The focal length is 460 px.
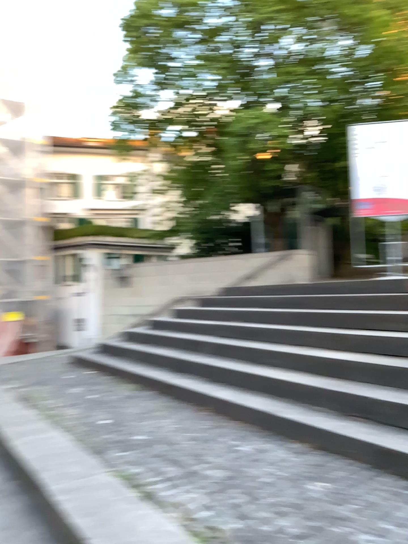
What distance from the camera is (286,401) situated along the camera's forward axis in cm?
338

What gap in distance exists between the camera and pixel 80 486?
234 cm

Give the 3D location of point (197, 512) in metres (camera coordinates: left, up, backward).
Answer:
(0.02, -1.09, -2.01)

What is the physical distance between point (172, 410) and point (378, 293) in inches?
98.4

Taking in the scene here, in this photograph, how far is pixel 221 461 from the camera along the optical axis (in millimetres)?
2580

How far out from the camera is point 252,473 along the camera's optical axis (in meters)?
2.39

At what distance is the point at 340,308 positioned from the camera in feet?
15.8

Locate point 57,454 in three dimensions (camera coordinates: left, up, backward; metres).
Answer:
(0.92, -1.19, -2.88)

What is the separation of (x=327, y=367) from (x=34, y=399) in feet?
8.96

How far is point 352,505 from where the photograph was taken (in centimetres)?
200

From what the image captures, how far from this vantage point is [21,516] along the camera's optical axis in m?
2.34

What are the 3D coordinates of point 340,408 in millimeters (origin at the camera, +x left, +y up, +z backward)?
(-918, -951, -3053)

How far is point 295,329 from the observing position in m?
4.76

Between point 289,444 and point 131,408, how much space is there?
1517 millimetres

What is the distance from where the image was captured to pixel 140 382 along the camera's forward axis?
4.86m

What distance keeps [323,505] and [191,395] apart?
224 cm
